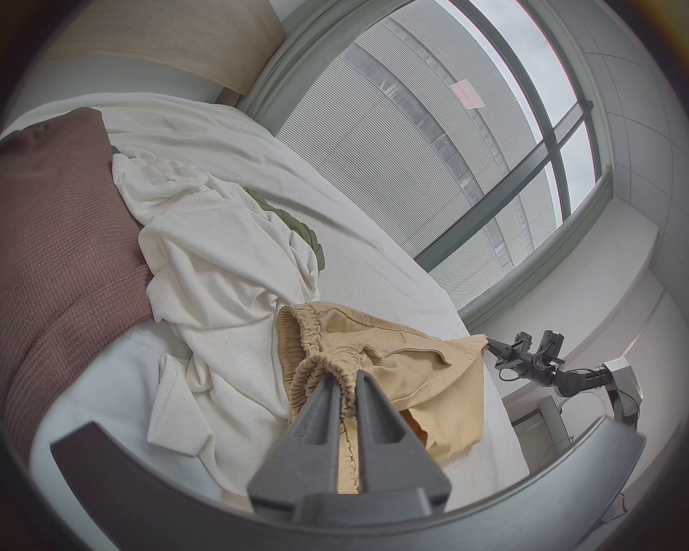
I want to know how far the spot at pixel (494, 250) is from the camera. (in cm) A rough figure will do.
~136cm

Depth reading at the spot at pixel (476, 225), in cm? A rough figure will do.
~115cm

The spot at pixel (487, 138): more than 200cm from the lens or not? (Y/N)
N

